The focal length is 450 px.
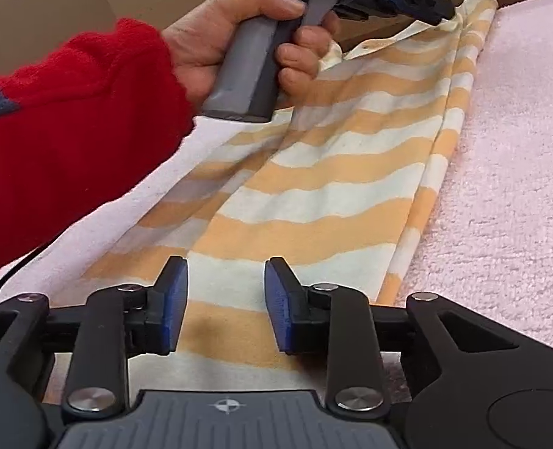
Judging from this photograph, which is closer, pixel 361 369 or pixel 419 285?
pixel 361 369

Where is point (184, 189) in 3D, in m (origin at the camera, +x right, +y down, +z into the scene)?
(-0.064, -0.024, 0.312)

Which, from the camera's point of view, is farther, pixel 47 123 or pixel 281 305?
pixel 47 123

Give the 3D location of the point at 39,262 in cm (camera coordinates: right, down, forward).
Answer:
(-20.2, 3.8, 35.6)

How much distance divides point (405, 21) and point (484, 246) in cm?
39.2

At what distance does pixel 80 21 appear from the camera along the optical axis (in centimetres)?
66.0

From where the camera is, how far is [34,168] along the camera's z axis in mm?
204

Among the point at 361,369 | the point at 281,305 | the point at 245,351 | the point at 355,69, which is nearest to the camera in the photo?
the point at 361,369

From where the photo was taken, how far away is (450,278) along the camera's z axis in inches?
5.62

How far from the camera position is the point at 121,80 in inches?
8.94

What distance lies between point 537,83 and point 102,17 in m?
0.65

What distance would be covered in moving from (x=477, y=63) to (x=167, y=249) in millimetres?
243

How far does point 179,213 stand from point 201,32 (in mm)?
112

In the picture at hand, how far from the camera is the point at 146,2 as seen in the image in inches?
22.13

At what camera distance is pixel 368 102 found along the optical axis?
10.98 inches

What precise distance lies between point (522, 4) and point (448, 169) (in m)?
0.28

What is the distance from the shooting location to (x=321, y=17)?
0.27 meters

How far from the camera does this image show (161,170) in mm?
440

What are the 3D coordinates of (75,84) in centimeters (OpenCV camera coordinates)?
(-10.5, -7.2, 21.4)

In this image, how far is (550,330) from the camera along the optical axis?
4.14 inches

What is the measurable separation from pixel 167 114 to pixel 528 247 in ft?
0.65

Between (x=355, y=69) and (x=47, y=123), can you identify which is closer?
(x=47, y=123)

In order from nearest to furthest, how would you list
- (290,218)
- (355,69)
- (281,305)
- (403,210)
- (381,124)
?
(281,305) < (403,210) < (290,218) < (381,124) < (355,69)
